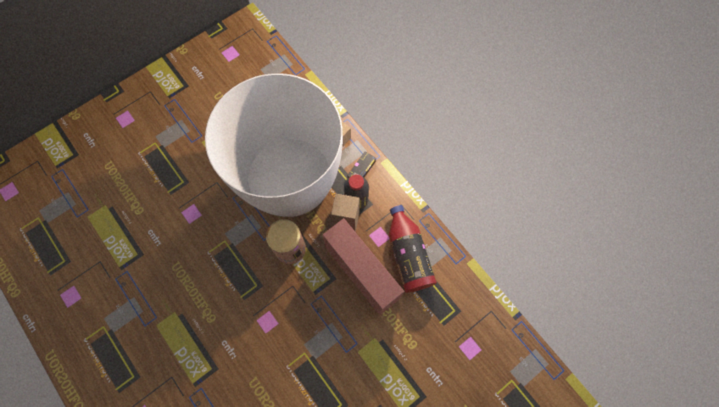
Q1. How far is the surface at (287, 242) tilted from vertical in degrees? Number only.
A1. 89

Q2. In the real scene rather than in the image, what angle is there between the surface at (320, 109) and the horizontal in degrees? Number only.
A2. 85

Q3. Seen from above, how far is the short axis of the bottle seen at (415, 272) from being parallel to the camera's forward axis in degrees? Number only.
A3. 75

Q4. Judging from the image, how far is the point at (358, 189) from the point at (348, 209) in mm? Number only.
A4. 50

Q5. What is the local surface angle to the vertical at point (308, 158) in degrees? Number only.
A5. 90

